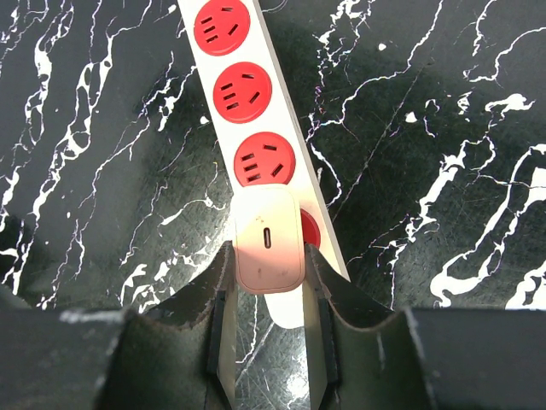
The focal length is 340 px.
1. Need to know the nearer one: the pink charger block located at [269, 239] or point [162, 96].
pink charger block located at [269, 239]
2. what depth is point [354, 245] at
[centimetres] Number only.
20.6
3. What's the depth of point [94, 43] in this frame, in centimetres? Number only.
26.1
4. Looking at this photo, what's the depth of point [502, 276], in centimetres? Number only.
18.6
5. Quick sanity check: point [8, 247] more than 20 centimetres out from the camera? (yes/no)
yes
